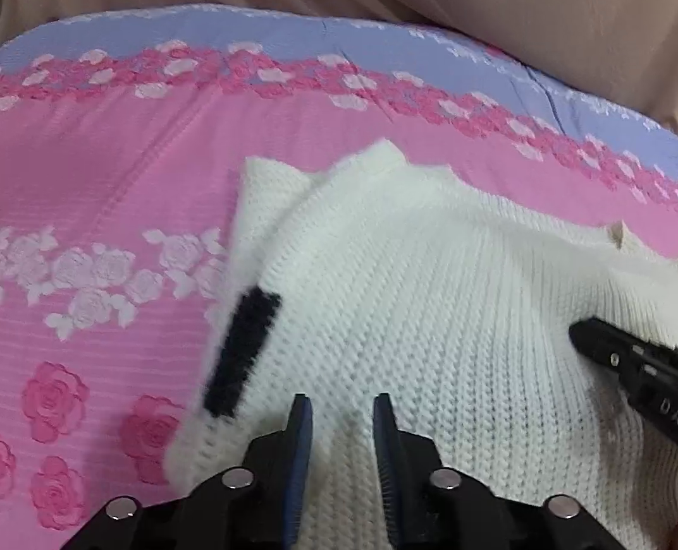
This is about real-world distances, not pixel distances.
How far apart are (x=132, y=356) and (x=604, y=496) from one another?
8.95 inches

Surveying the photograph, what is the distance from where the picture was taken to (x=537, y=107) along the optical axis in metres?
0.477

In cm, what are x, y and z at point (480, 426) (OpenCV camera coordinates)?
(5.6, 5.9, 13.9)

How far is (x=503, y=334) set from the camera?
168 mm

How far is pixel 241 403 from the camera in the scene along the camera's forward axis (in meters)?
0.118

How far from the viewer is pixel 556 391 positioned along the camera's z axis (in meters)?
0.151

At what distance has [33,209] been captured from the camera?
20.0 cm

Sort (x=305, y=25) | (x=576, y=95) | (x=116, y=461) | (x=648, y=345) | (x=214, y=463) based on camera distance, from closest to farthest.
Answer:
1. (x=214, y=463)
2. (x=116, y=461)
3. (x=648, y=345)
4. (x=305, y=25)
5. (x=576, y=95)

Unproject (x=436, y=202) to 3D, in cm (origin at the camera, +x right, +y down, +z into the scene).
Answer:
(6.1, -4.6, 23.8)

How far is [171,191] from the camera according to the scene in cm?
22.9

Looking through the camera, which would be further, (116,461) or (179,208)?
(179,208)

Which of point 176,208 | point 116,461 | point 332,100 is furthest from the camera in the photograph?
point 332,100

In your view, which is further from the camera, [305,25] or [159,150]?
[305,25]

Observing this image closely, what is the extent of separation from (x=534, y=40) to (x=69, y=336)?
76.1 centimetres

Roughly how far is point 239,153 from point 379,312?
6.77 inches

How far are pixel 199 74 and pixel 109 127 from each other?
117 millimetres

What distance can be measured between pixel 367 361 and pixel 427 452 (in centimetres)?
6.0

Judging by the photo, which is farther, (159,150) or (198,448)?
(159,150)

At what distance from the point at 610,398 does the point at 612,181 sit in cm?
37.5

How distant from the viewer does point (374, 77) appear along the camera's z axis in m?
0.401

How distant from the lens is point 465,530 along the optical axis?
0.191ft

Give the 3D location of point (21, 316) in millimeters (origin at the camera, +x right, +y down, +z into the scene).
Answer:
(-169, 18, 156)

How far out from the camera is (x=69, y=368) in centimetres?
14.8
